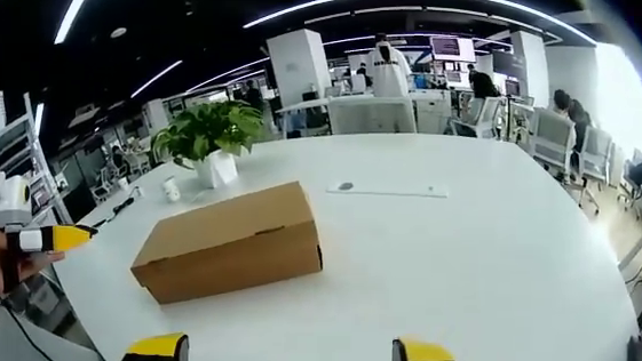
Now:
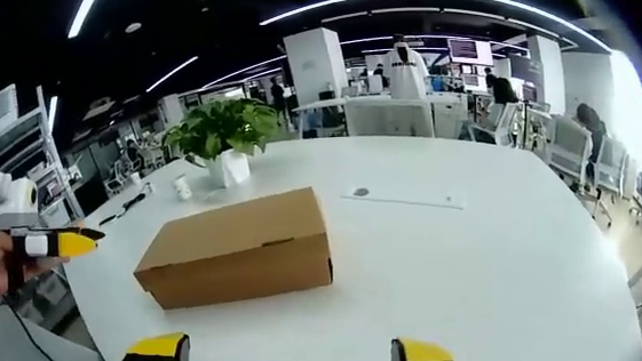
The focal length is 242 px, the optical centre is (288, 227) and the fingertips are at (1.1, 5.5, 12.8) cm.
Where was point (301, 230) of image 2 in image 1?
[291, 219]
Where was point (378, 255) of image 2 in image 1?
[364, 244]
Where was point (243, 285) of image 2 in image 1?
[236, 275]
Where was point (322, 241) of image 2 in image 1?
[310, 229]
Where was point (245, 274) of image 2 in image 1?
[238, 265]
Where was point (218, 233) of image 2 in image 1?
[211, 227]
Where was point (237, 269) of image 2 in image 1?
[230, 260]
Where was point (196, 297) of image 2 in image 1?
[191, 290]
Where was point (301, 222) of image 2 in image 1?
[290, 212]
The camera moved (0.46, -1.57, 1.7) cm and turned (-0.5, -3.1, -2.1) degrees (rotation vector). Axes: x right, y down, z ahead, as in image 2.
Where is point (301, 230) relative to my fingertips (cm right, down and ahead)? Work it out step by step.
Same point in image 1: (291, 219)
Lens distortion: too large to triangulate
Depth ≈ 30.4 cm
Right of the camera = (x - centre x) · depth / focal length = (301 - 288) · 30.4 / 242 = 1.6 cm
Down from the camera = (y - centre y) · depth / focal length = (230 - 227) · 30.4 / 242 = 0.4 cm
Offset = (right, down, depth) - fingertips = (1.6, 0.4, 30.4) - (1.1, 5.5, 12.8) = (0.5, -5.1, 17.6) cm
Between the fingers? no
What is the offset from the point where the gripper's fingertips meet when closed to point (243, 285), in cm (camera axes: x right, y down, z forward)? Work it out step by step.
Same point in image 1: (236, 275)
Lens distortion: small
Without the rotation = (236, 275) rotated by (0.5, 3.1, 2.1) degrees = (248, 271)
Disparity in y = 271 - 285 = -14 px
Pixels from centre = 271 - 227 = 44 px
Depth = (focal length · move down - pixels from centre · move ahead) / disparity = (242 · (-1.57) - 44 · 1.7) / (-14) = (-379.94 - 74.8) / (-14) = -454.74 / (-14) = 32.5 cm
Right of the camera ≈ -6.3 cm
Down from the camera ≈ 8.0 cm
Offset = (right, down, depth) - fingertips = (-6.3, 8.0, 32.5) - (1.1, 5.5, 12.8) = (-7.4, 2.5, 19.7) cm
Between the fingers? no
